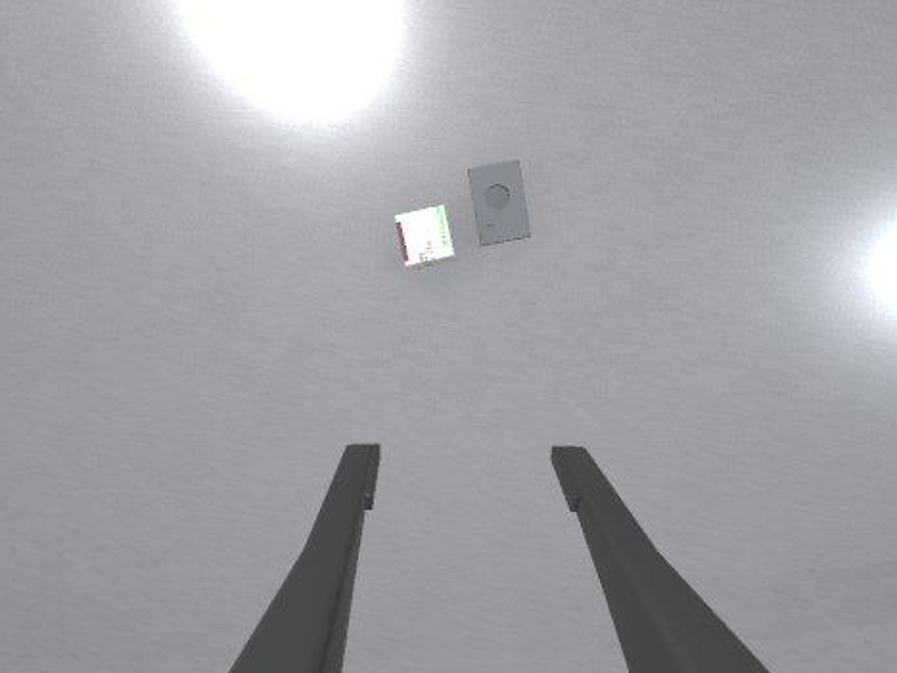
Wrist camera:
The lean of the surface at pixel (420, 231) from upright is 90 deg.
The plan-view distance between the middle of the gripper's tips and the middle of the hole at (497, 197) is 0.113m.
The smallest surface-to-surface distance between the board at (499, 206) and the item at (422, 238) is 0.021m.
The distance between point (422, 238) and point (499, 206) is 0.100m.
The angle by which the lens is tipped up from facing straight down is 6 deg.
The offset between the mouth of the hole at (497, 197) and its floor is 0.007m.
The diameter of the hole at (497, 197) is 0.020m.
